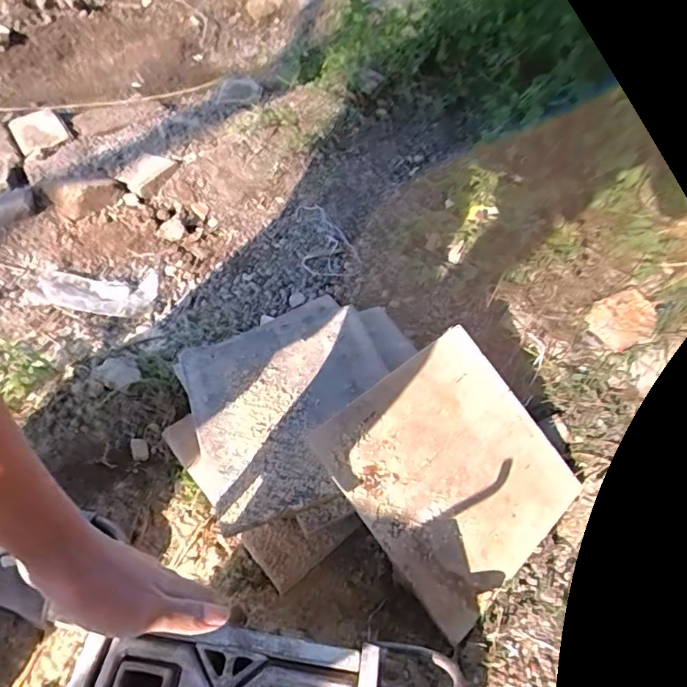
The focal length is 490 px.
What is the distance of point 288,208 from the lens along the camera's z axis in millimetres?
918

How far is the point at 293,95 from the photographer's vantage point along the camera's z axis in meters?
1.133

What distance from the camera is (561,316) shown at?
0.733m

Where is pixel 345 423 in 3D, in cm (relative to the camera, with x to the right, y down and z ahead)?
(0.2, 8.5, 52.1)

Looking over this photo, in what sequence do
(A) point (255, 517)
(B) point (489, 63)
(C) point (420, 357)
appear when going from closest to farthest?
(A) point (255, 517), (C) point (420, 357), (B) point (489, 63)

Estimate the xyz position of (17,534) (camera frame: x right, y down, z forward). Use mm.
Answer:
(-189, 111, 284)

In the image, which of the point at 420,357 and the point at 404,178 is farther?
the point at 404,178

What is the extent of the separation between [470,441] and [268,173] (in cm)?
66.6

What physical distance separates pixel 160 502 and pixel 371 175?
0.683 metres

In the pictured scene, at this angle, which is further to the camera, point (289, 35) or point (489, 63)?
point (289, 35)

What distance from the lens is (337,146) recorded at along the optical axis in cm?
100.8

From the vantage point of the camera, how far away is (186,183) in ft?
3.182

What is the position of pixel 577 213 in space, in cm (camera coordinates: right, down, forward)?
(37.6, -21.0, 78.8)

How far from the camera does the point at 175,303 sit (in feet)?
2.648

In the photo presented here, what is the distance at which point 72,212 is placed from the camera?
0.921m

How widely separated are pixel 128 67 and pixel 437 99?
2.802 feet

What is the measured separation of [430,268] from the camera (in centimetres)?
81.4

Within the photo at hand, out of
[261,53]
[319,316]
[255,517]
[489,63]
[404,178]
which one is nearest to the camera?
[255,517]

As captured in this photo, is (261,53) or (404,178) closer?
(404,178)

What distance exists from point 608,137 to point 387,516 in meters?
0.733

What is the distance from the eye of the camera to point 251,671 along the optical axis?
0.373 meters

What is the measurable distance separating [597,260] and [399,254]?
1.027ft

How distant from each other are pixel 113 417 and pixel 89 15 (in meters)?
1.437
